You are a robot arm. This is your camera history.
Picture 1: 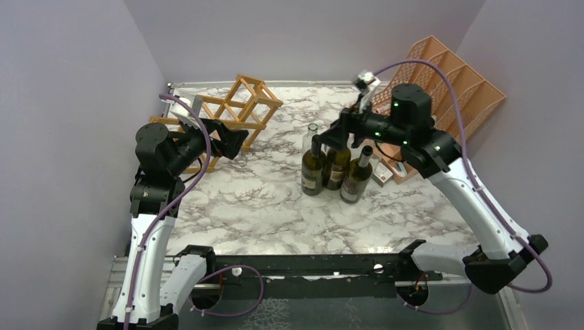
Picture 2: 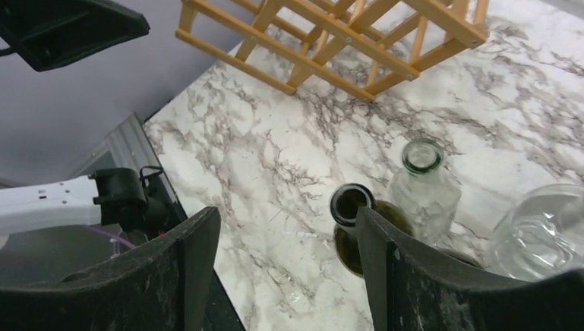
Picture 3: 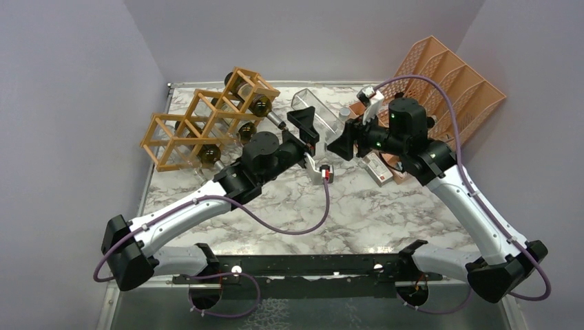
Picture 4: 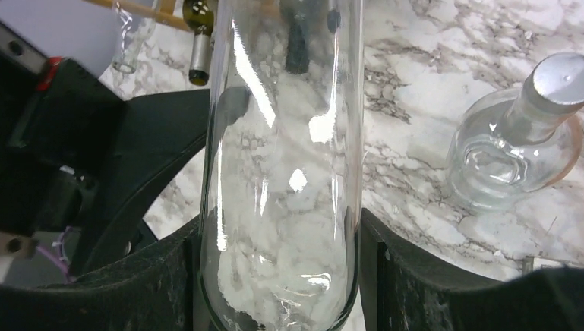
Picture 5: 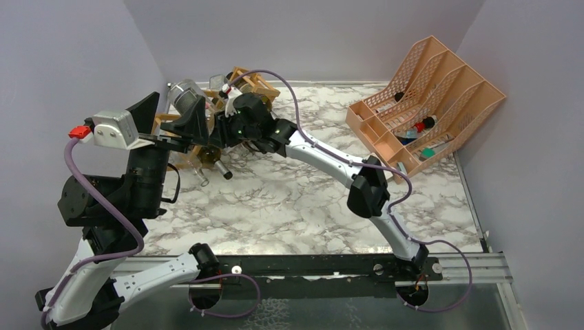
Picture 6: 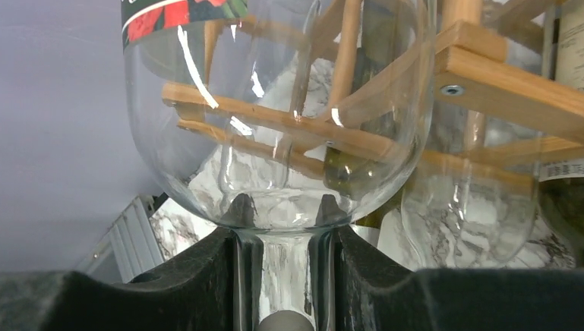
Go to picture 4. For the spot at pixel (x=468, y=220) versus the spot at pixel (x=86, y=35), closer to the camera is the spot at pixel (x=468, y=220).
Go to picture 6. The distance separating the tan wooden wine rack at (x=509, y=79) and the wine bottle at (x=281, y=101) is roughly 2.9 inches.
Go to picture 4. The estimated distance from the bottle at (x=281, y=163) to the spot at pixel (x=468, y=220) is 13.8 inches.
